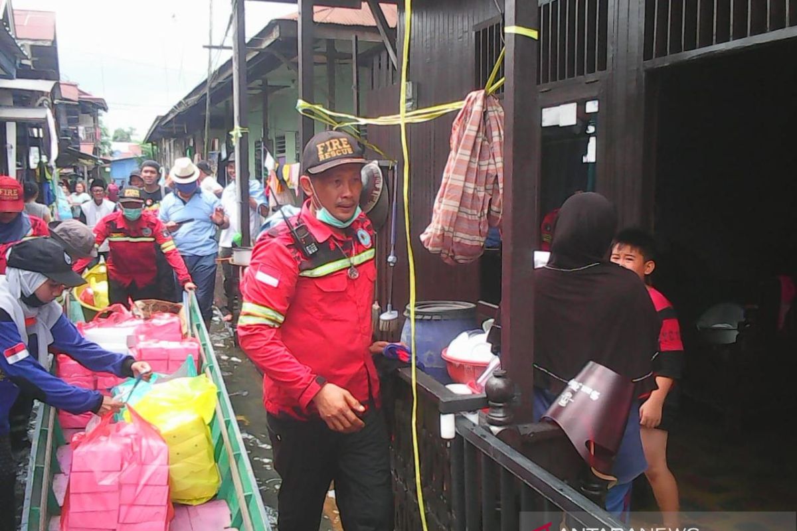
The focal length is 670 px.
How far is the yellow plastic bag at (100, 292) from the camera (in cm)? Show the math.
Endpoints: (95, 278), (97, 307)
True size ≈ 32.6 cm
Apparent size = √((97 − 95)² + (307 − 278)²) = 29 px
Distance = focal length × true size ÷ apparent size = 670 × 32.6 ÷ 29 = 753.2 cm
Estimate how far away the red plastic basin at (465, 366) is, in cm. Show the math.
Endpoints: (442, 354), (487, 367)
True size ≈ 21.9 cm
Apparent size = √((487 − 442)² + (367 − 354)²) = 47 px
Distance = focal length × true size ÷ apparent size = 670 × 21.9 ÷ 47 = 312.2 cm
